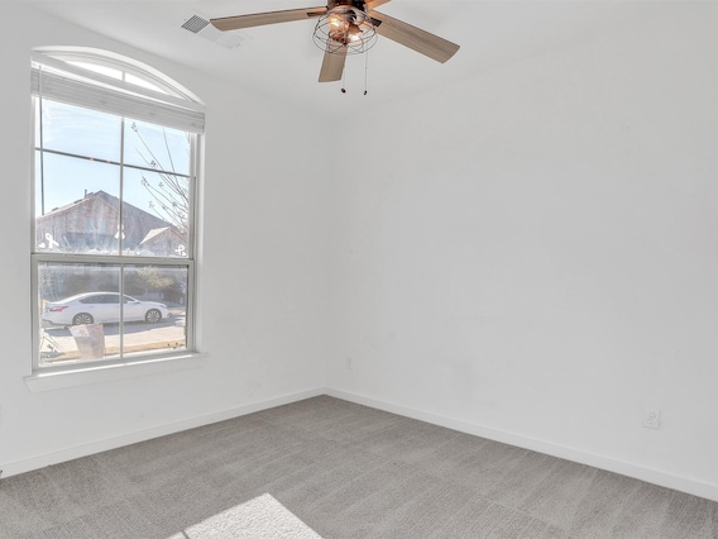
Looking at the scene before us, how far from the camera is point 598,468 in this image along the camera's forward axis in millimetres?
2879

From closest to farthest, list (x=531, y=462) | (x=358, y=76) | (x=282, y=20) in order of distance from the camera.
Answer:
(x=282, y=20) → (x=531, y=462) → (x=358, y=76)

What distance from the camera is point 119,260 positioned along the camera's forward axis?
10.4 ft

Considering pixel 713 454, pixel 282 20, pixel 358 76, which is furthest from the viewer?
pixel 358 76

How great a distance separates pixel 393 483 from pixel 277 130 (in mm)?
2975

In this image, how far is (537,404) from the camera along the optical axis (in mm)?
3174

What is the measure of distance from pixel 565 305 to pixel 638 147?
1.06 m

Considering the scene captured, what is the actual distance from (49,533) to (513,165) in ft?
11.2

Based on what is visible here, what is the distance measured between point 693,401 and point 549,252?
1.17 metres

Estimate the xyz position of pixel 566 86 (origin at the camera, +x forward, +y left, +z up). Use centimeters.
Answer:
(304, -138, 121)

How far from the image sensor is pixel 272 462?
293 cm

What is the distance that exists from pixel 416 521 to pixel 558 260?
73.5 inches

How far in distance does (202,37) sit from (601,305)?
3.05 meters

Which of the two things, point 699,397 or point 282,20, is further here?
point 699,397

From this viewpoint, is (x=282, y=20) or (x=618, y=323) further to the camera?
(x=618, y=323)

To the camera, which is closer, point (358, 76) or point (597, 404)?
point (597, 404)

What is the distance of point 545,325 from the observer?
314 centimetres

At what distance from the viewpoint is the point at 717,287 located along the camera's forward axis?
2.52 meters

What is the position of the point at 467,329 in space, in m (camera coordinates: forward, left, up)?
(3.54, -0.83, -0.46)

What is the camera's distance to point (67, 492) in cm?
248

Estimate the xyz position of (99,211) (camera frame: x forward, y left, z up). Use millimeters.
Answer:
(3092, 1750, 387)

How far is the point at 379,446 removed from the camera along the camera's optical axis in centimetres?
325

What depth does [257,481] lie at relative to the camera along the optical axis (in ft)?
8.78
